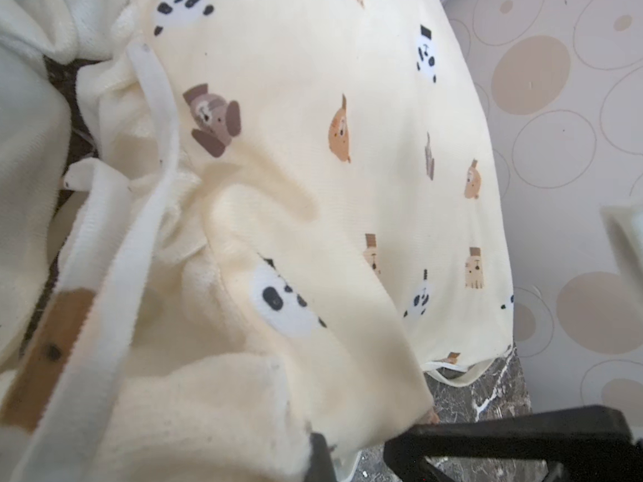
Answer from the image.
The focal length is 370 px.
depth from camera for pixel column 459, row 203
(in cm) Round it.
It's roughly 29 centimeters from the lens.

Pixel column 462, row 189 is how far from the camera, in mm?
It's 296 millimeters away.

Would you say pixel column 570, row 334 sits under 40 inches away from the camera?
Yes

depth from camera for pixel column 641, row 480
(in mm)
Depth: 119 millimeters.

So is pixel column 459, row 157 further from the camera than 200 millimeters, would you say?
Yes

